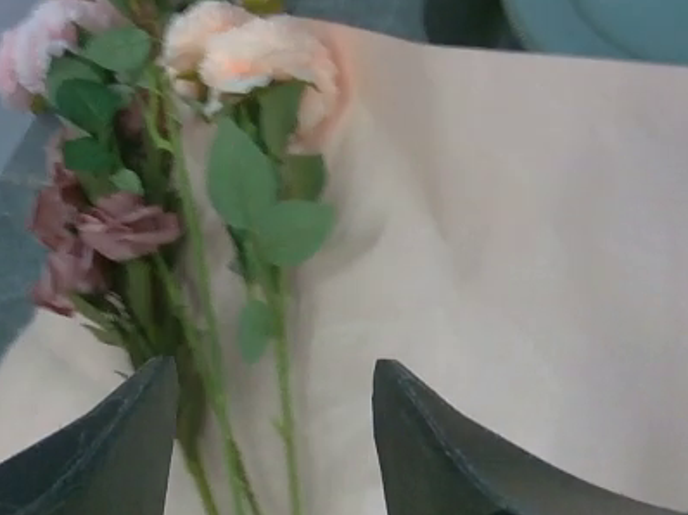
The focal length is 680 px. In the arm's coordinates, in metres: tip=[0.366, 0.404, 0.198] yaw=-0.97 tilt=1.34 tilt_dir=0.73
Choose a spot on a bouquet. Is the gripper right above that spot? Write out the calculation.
Bouquet: pixel (151, 54)
Spot straight below the gripper: (472, 484)
Offset right in the picture ≈ -0.160 m
Offset up in the picture ≈ 0.274 m
Picture right, in the arm's axes = (cos(yaw), sin(yaw)) = (cos(-0.97), sin(-0.97)) = (0.565, -0.825)
Picture up, in the arm's axes = (-sin(yaw), cos(yaw)) = (0.825, 0.565)
Move = offset right × picture right + offset up × picture up = -0.160 × (0.565, -0.825) + 0.274 × (0.825, 0.565) = (0.136, 0.287) m
New position = tip + move = (0.366, 0.404) + (0.136, 0.287) = (0.502, 0.691) m
Length of the move = √(0.136² + 0.287²) = 0.318 m
Lined up (within 0.02 m)? 0.318 ≥ 0.02, so no
